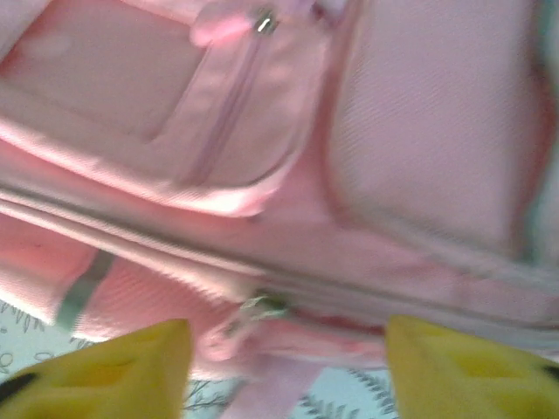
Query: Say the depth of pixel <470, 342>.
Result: Roughly 73 millimetres from the viewpoint.
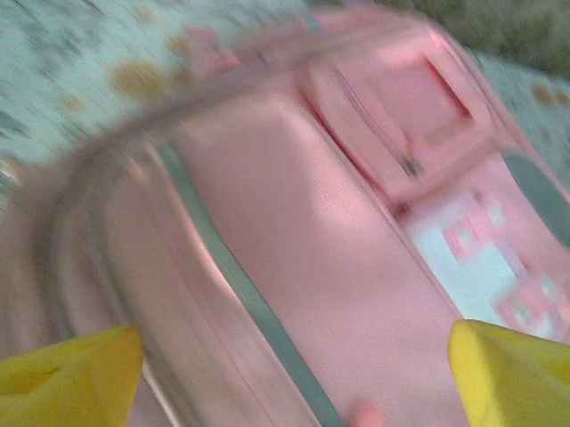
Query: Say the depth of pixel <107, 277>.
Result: Roughly 164 millimetres from the viewpoint.
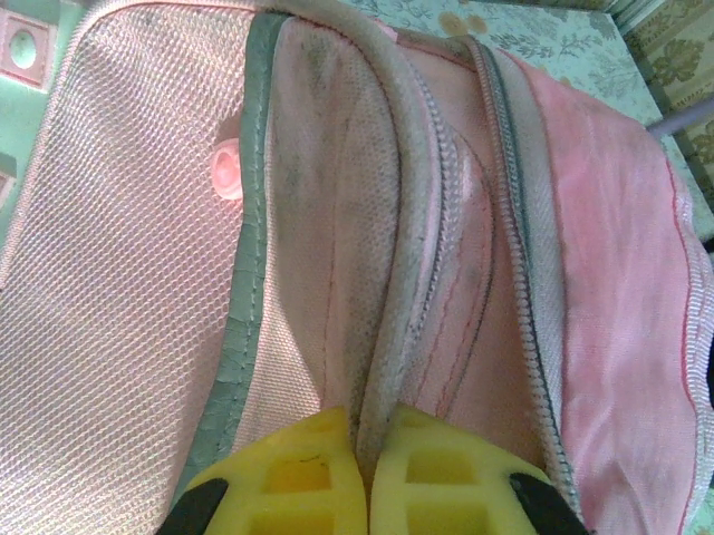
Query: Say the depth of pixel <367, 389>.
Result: Roughly 77 millimetres from the viewpoint.
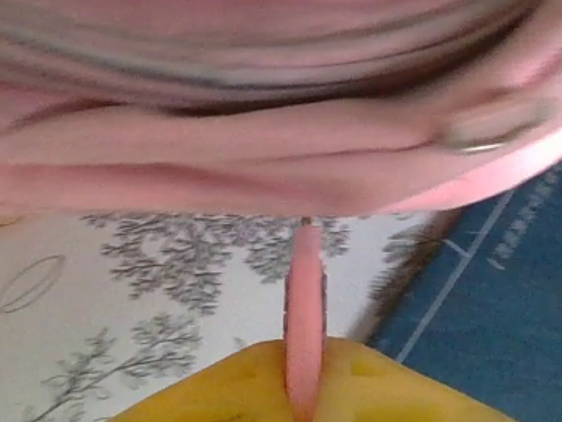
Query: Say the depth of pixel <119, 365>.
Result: Roughly 167 millimetres from the viewpoint.
